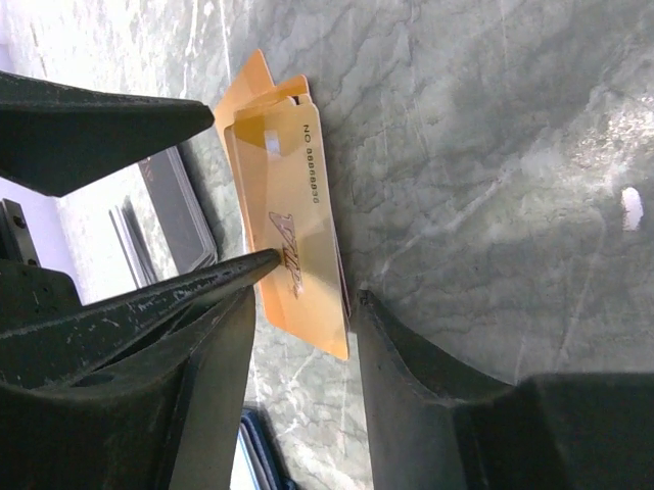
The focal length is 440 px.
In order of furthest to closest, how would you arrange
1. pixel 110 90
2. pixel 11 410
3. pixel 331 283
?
1. pixel 110 90
2. pixel 331 283
3. pixel 11 410

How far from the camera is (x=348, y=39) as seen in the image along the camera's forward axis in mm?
129

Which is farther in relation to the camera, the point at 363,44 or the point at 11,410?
the point at 363,44

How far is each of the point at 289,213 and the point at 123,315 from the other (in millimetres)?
64

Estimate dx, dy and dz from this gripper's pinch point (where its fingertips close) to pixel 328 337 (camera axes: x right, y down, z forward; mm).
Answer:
(8, 16, 15)

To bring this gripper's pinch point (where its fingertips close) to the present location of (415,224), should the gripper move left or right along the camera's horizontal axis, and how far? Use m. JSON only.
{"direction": "right", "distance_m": 0.033}

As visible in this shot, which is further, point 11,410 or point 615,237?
point 615,237

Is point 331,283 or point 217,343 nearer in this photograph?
point 217,343

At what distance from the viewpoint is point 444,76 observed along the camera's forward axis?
0.353 feet

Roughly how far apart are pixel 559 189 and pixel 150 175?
0.233 m

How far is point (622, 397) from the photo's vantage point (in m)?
0.032

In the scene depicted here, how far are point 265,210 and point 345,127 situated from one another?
48 millimetres

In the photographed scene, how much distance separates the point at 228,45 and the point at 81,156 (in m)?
0.074

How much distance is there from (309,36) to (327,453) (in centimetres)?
17.6

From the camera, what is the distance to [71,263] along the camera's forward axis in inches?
30.49

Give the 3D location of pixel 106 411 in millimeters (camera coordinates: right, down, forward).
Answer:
(-24, 18, 48)

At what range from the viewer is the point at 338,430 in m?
0.191

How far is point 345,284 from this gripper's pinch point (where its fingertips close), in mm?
18

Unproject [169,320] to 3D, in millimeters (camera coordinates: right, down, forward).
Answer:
(-48, 23, 134)

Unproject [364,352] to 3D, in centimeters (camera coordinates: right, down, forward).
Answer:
(1.0, 3.0, 12.6)

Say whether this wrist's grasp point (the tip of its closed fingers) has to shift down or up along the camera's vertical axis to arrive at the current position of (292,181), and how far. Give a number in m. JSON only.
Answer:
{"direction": "up", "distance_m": 0.040}

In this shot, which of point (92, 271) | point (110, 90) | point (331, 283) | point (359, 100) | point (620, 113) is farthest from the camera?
point (92, 271)

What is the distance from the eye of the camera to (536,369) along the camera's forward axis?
0.108 meters

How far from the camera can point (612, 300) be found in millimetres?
91

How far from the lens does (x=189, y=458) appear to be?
0.078m

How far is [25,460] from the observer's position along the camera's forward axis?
40 millimetres

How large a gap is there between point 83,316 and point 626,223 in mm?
130
